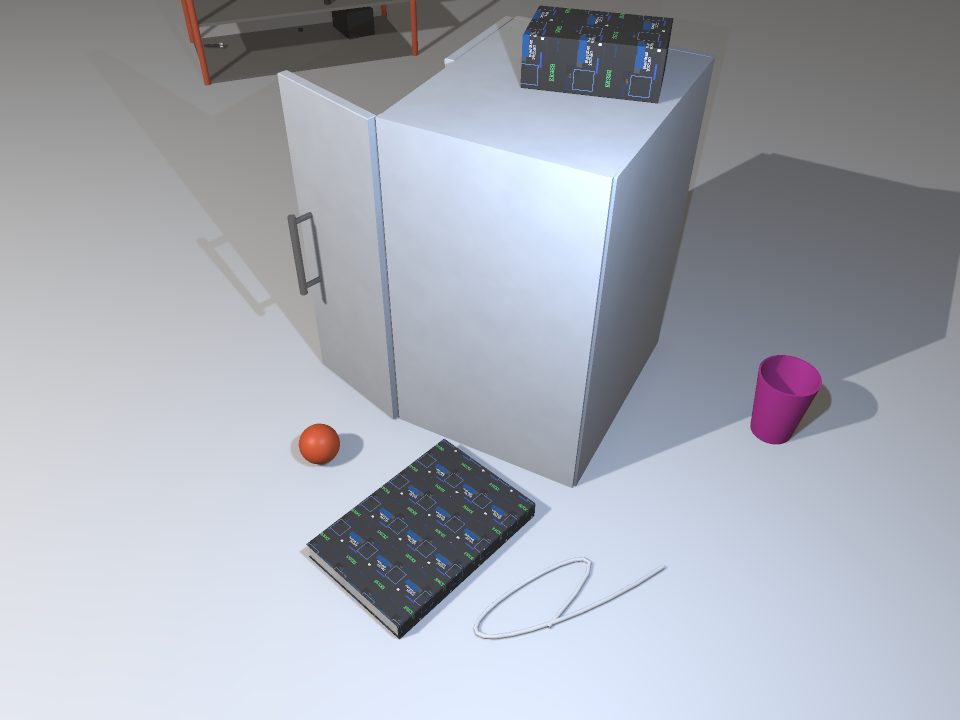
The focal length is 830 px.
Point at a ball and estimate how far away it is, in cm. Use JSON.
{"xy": [319, 443], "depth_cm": 113.3}
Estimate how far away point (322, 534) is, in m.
1.049
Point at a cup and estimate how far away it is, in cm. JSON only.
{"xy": [780, 407], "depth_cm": 114.7}
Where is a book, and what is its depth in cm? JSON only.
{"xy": [420, 535], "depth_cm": 104.9}
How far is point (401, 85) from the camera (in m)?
2.111
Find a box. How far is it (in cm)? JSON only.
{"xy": [595, 53], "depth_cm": 93.1}
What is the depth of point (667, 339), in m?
1.379
